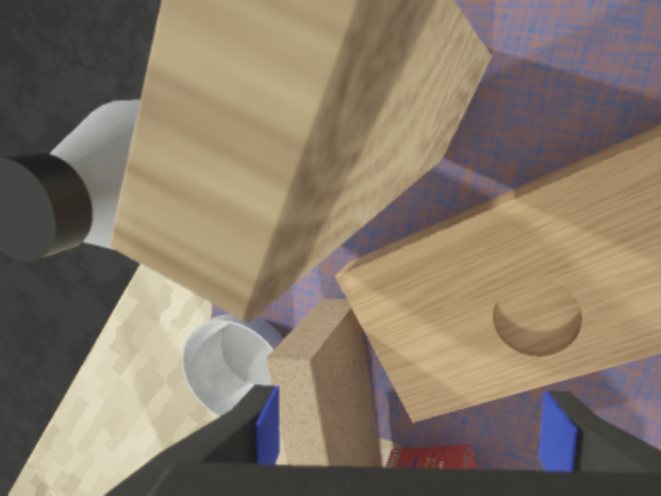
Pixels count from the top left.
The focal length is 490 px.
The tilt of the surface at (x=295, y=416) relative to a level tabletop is 0°.
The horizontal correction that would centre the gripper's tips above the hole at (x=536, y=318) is 4.4 cm.
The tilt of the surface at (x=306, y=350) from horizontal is 90°.
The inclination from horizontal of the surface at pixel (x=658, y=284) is 0°.
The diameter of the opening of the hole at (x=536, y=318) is 4.3 cm.
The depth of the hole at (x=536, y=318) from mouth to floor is 0.5 cm.
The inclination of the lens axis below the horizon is 63°.
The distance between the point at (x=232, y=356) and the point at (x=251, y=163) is 29.7 cm.
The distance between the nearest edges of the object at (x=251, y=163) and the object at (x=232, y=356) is 13.8 cm.
